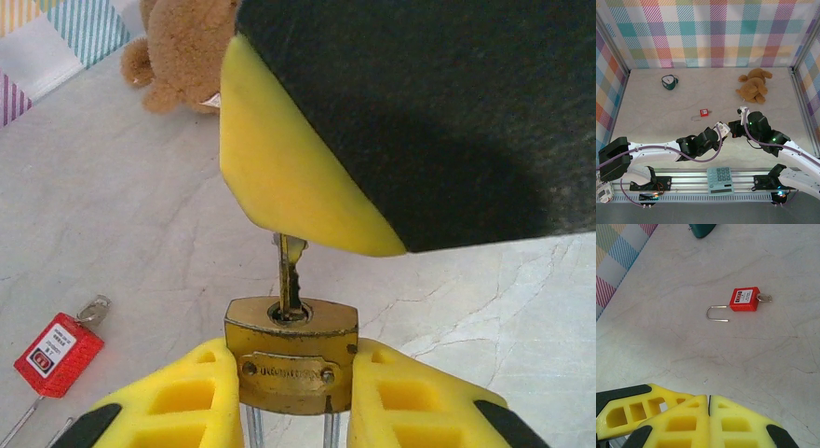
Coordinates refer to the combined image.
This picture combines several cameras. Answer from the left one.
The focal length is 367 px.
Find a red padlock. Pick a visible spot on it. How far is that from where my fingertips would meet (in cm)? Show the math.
Where the fingertips would meet: pixel (295, 363), depth ≈ 9.3 cm
Red padlock: pixel (59, 354), depth ≈ 25.3 cm
Ahead = object depth − fingertip depth = 25.3 − 9.3 = 16.0 cm
Right of the fingertips ≈ -16.4 cm
Down from the fingertips ≈ 5.6 cm
Total distance = √(ahead² + right² + down²) = √(16.0² + (-16.4)² + 5.6²) = 23.6 cm
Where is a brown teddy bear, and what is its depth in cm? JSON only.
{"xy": [181, 52], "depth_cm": 32.7}
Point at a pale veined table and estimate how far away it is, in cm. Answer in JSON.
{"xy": [113, 215], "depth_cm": 34.9}
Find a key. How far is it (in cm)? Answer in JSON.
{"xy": [289, 274], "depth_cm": 8.3}
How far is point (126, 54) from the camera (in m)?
0.448
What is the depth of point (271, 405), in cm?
8.0
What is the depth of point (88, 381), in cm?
26.0
